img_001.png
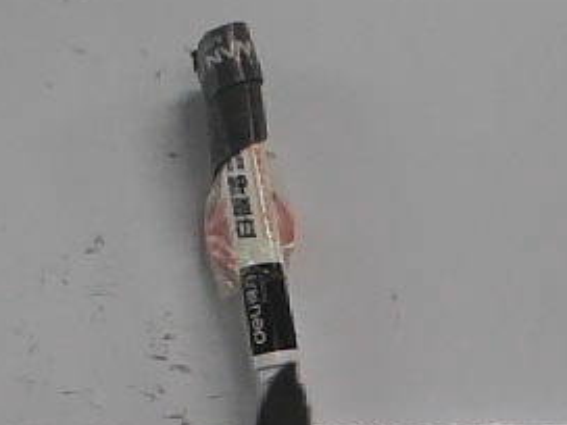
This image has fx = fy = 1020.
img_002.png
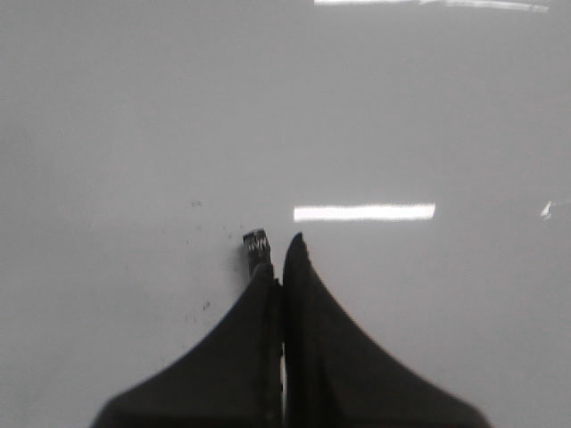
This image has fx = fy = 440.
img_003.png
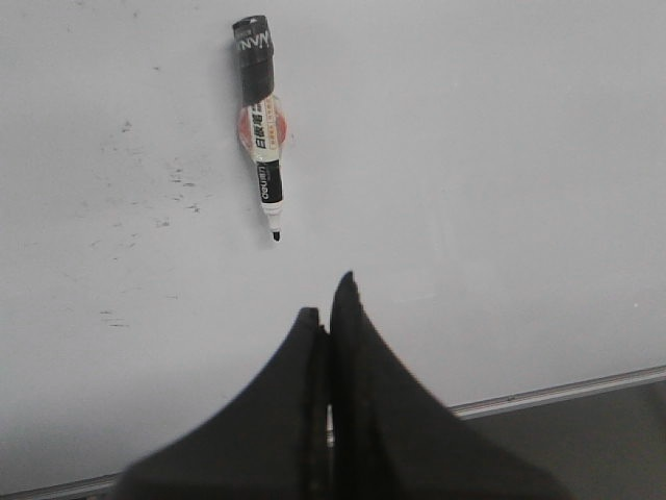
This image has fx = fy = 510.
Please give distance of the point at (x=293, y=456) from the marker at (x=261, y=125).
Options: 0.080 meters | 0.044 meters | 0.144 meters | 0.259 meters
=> 0.259 meters
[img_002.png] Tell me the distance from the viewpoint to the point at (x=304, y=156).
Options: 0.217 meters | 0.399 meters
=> 0.399 meters
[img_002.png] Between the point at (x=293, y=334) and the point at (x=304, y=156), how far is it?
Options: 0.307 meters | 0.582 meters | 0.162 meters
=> 0.307 meters
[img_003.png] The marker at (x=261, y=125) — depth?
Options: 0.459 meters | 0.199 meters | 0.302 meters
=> 0.302 meters
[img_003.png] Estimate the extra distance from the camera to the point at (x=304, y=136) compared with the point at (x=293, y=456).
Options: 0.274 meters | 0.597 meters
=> 0.274 meters
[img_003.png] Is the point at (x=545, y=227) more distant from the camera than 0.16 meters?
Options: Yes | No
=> Yes
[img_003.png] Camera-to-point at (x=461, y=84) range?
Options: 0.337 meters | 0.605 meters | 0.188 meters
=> 0.337 meters
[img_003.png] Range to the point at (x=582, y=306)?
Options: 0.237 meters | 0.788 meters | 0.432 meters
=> 0.432 meters
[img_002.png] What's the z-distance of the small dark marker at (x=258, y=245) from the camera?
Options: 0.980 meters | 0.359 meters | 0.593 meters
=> 0.359 meters
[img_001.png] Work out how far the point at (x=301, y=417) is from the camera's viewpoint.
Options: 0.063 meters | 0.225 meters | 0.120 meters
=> 0.120 meters
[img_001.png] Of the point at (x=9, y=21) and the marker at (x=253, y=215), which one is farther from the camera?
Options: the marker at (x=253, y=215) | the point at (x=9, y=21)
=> the point at (x=9, y=21)
